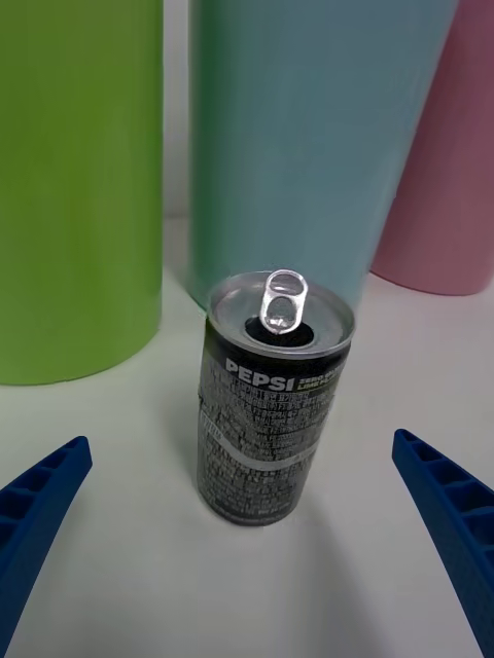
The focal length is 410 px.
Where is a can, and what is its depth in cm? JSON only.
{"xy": [274, 396], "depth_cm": 13.0}
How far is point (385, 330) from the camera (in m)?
0.332
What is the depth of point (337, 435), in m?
0.233
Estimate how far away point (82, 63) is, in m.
0.161
